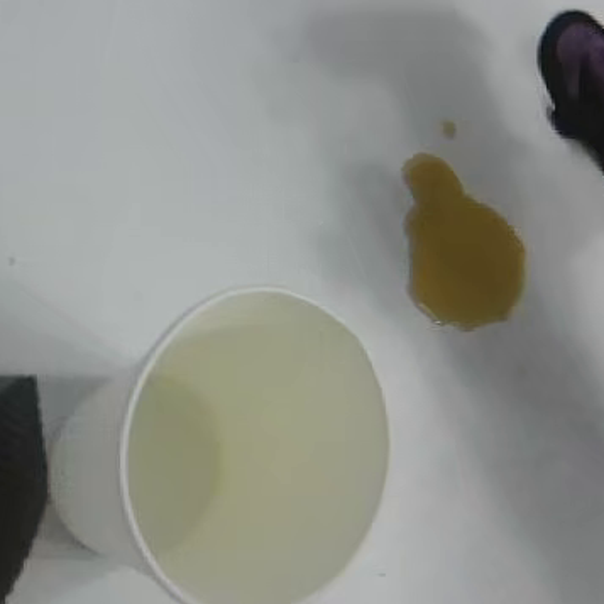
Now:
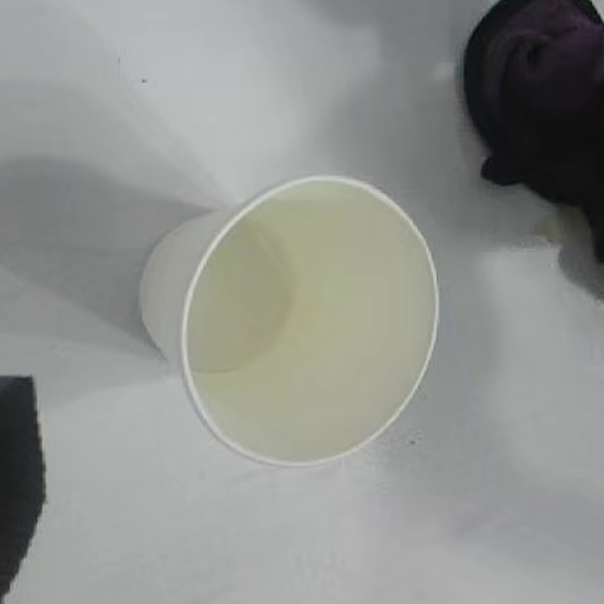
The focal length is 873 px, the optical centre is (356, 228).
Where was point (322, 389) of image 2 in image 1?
[286, 528]
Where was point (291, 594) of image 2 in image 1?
out of view
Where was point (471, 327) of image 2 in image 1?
[409, 433]
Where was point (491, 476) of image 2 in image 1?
[476, 587]
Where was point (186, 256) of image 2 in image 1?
[107, 414]
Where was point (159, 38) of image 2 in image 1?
[19, 213]
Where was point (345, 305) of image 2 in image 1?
[284, 433]
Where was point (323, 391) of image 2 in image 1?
[288, 529]
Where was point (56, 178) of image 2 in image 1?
out of view
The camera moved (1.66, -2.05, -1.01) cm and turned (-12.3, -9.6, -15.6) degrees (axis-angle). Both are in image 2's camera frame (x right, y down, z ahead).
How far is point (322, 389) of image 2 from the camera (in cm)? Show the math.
In image 1: (286, 528)
Lens distortion: small
With the camera's turn undone = (286, 528) rotated by (12.3, 9.6, 15.6) degrees = (382, 322)
Disparity in y = 322 - 389 = -67 px
Pixels from centre = 322 - 228 = 94 px
Depth = (focal length · move down - pixels from centre · move ahead) / disparity = (873 · (-2.05) - 94 · (-1.01)) / (-67) = (-1789.65 - (-94.94)) / (-67) = -1694.71 / (-67) = 25.3 cm
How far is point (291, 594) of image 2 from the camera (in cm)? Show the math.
In image 1: out of view, so can't triangulate
Depth ≈ 28.6 cm
